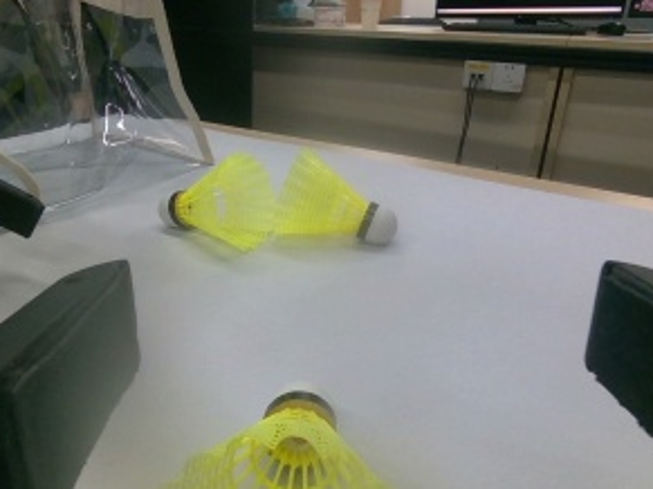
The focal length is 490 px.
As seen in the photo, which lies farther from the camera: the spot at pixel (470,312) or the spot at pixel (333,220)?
The spot at pixel (333,220), by depth.
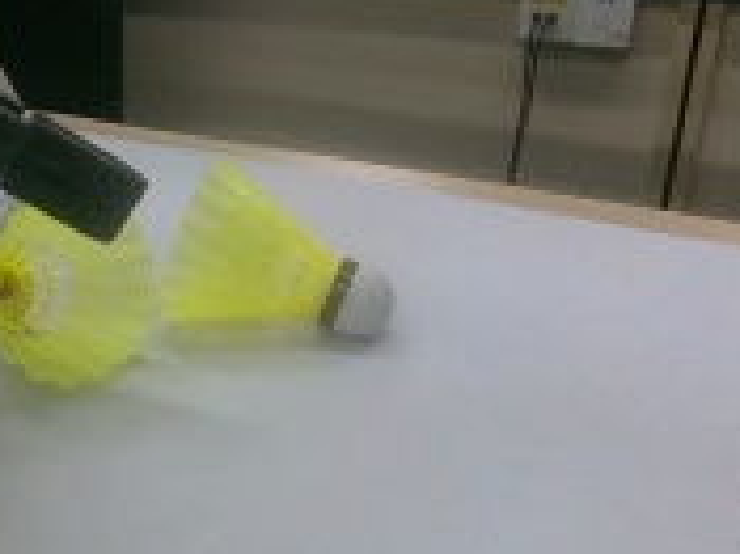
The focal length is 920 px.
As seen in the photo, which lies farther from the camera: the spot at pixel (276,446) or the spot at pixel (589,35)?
The spot at pixel (589,35), by depth.
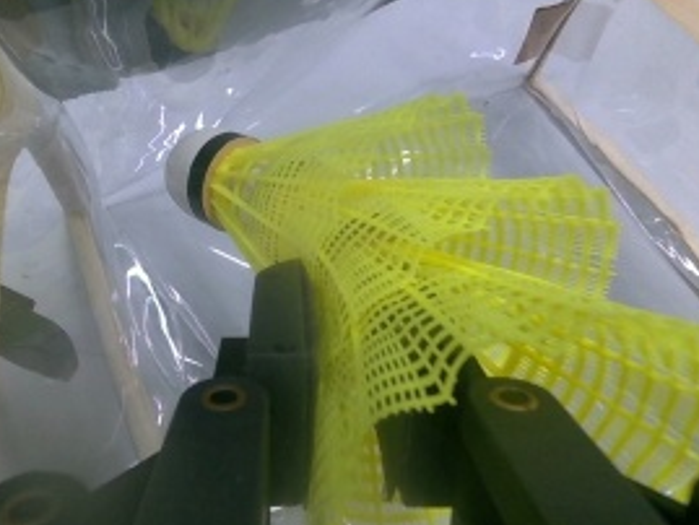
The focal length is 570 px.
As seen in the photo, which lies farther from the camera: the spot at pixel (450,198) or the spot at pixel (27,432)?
The spot at pixel (27,432), by depth.
